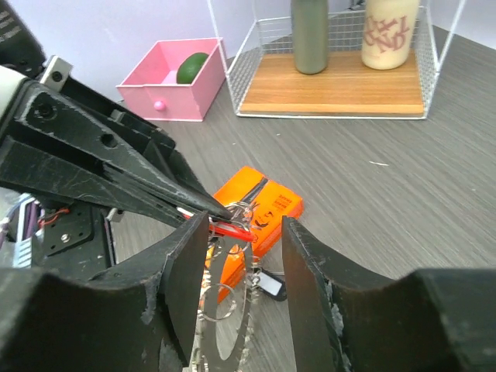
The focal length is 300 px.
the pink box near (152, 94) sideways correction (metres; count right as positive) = -0.17
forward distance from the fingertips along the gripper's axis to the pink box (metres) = 0.37
